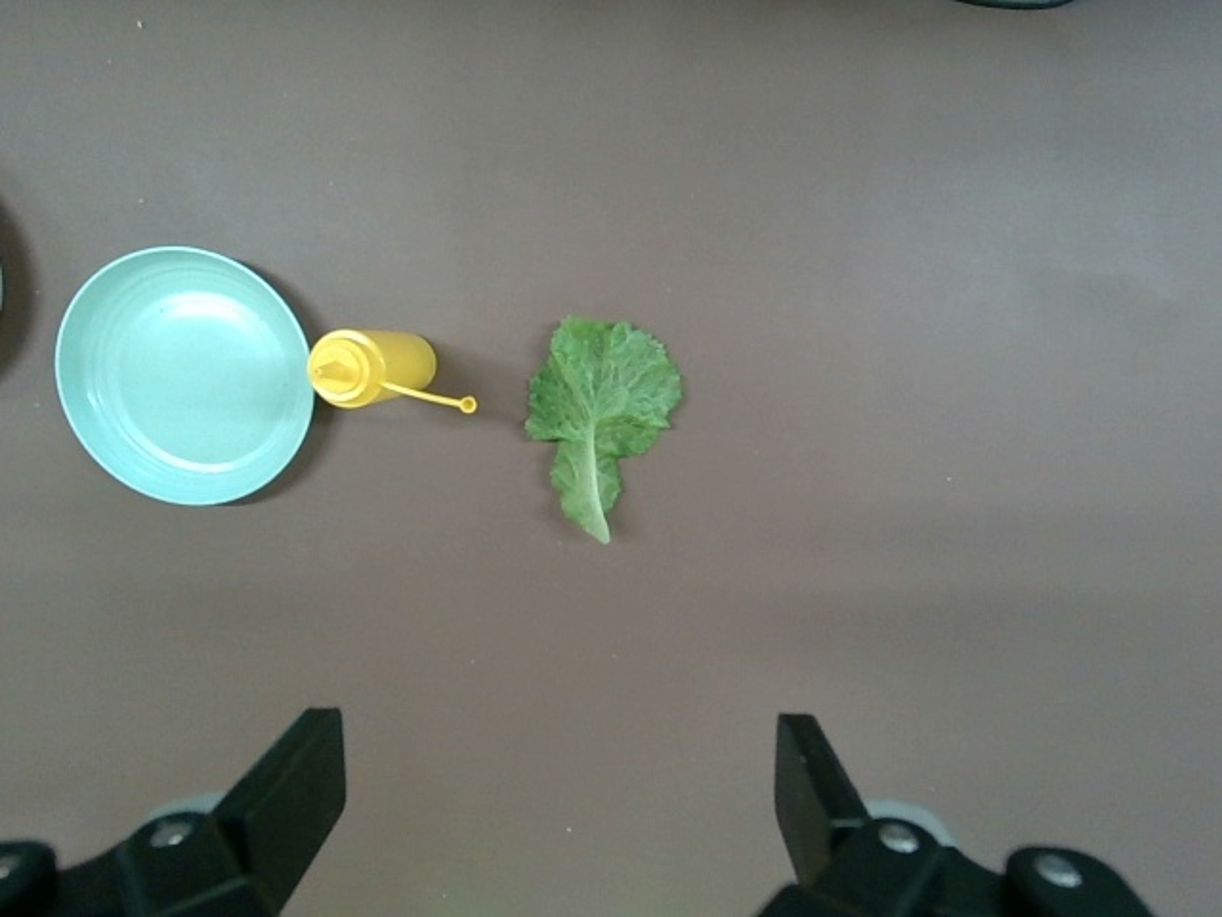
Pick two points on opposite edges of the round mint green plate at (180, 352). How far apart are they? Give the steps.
Actual span: about 19.9 cm
Opposite edges: (171, 246), (195, 505)
Span in the image = sqrt((195 - 171)^2 + (505 - 246)^2) = 260 px
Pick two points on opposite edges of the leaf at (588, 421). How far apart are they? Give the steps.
Actual span: about 13.7 cm
Opposite edges: (555, 485), (637, 330)
Span in the image = sqrt((637 - 555)^2 + (485 - 330)^2) = 175 px
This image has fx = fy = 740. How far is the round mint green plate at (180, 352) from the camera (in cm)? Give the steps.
Depth = focal length * actual span / span in the image = 740 * 19.9 / 260 = 56.6 cm
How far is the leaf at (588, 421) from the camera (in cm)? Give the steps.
Depth = focal length * actual span / span in the image = 740 * 13.7 / 175 = 57.9 cm
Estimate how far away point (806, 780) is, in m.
0.123
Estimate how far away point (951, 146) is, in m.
0.561
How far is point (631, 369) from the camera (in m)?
0.576
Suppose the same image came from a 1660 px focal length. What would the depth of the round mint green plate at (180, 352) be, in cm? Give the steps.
Depth = focal length * actual span / span in the image = 1660 * 19.9 / 260 = 127.1 cm
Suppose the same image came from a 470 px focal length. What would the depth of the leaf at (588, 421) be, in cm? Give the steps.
Depth = focal length * actual span / span in the image = 470 * 13.7 / 175 = 36.8 cm
